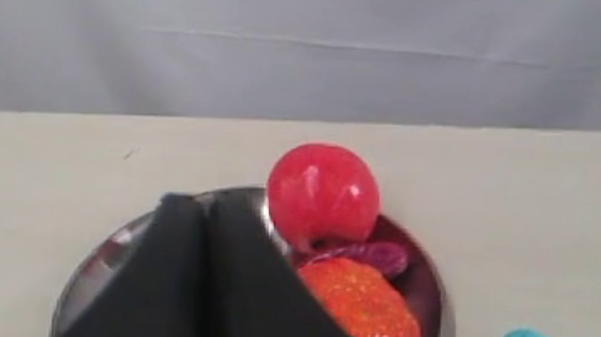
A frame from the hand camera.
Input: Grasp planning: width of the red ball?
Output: 7.8 cm
